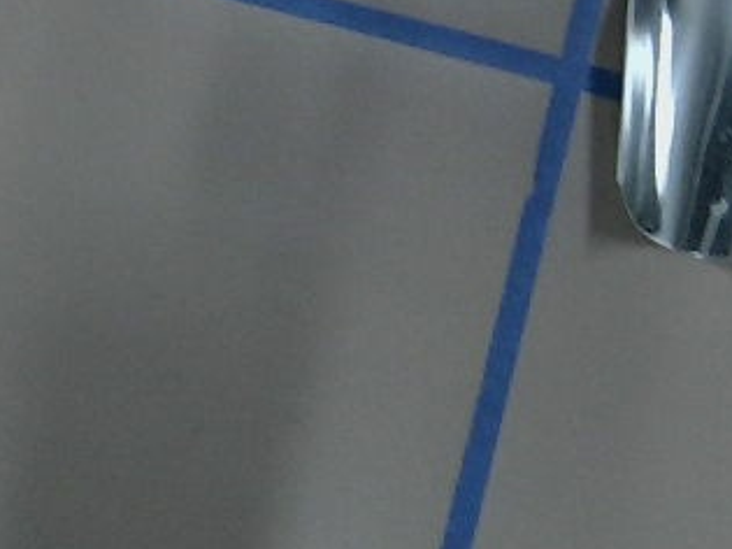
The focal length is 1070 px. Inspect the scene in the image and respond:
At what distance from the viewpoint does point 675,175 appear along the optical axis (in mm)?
357

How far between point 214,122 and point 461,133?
0.282 ft

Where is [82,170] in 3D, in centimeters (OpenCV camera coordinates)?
(-9.9, -3.6, 36.8)

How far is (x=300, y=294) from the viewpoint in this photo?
37.0 cm

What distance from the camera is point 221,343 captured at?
36.9 centimetres

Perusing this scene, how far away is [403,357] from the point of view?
0.371 m

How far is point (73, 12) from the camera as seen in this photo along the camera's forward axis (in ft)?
1.211

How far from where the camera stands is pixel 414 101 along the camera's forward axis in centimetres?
37.3

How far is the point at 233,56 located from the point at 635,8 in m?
0.138

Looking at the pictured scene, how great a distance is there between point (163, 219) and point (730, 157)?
190 mm

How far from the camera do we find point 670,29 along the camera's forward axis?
0.352 metres

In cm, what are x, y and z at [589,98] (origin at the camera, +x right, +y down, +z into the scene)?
(7.8, -6.1, 37.5)

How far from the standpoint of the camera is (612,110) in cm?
37.5

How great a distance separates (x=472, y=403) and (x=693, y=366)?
0.076 m

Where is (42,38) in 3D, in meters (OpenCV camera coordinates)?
(-0.114, -0.083, 0.368)

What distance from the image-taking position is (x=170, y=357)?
0.368m

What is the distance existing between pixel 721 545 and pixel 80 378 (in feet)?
0.728

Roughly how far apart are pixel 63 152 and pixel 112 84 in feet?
0.095
